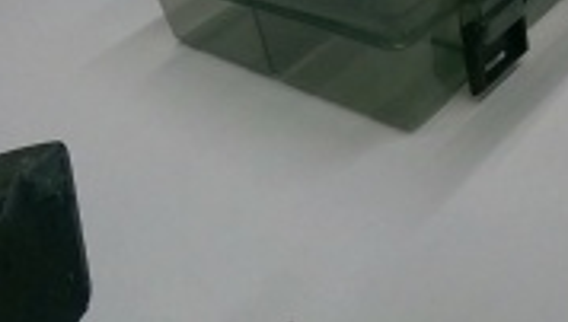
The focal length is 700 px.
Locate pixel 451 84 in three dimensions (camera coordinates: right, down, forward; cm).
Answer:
(5.4, -2.4, 21.8)

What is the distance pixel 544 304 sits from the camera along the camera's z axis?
155 mm

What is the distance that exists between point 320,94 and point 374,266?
8.0 cm

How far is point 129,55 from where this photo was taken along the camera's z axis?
30.0 centimetres

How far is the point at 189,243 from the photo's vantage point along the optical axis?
202 millimetres

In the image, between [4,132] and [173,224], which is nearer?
[173,224]

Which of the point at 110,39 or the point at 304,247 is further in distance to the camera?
the point at 110,39

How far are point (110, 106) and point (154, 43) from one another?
4.4 cm

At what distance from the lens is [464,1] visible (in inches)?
7.97

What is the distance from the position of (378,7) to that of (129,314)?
4.13 inches

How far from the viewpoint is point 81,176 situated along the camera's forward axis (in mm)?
241

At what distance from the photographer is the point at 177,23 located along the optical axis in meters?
0.285

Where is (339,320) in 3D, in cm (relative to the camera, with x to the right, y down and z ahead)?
(1.4, 3.9, 16.7)

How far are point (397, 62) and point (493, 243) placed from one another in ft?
0.193

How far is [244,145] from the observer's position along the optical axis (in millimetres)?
232

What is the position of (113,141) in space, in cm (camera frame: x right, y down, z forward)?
(-5.9, -0.6, 25.2)

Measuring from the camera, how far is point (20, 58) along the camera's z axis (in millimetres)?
320

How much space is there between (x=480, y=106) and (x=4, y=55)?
0.216 meters

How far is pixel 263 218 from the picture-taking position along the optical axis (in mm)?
202

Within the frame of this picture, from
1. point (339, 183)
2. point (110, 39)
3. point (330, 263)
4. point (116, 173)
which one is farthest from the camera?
point (110, 39)

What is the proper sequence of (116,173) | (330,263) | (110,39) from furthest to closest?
(110,39) > (116,173) > (330,263)

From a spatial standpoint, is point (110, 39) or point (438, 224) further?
point (110, 39)
